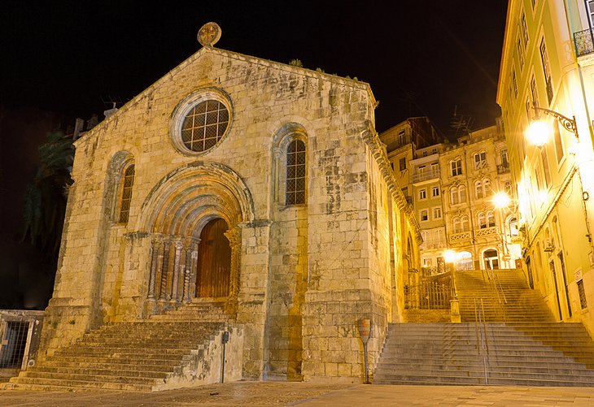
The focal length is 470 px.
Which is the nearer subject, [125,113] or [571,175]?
[571,175]

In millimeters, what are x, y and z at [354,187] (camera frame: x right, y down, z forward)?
(1603, -455, 13125)

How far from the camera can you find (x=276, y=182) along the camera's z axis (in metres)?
14.6

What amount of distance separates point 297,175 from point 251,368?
5861 millimetres

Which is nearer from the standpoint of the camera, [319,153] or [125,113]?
[319,153]

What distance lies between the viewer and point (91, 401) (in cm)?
834

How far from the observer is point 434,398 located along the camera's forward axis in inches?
314

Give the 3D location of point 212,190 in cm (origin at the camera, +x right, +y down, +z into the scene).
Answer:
(-279, -43, 1554)

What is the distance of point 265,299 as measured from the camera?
519 inches

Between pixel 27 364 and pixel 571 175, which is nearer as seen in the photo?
pixel 571 175

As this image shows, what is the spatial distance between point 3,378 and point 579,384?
1568 centimetres

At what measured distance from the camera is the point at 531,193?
18984 millimetres

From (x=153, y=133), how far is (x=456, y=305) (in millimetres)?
12752

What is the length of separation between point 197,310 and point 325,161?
617cm

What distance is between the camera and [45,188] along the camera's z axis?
29016mm

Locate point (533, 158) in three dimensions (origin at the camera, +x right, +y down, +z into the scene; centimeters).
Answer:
(885, -167, 1758)

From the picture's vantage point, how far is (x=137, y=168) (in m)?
16.5

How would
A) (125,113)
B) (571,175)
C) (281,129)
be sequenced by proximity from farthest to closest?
(125,113) > (281,129) > (571,175)

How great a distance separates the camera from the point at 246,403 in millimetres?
7605

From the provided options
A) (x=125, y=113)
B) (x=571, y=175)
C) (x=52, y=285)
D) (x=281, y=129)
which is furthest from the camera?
(x=52, y=285)

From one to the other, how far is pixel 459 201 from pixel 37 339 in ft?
99.4

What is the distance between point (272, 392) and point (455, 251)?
29.2 meters

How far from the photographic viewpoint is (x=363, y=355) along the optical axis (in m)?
11.7
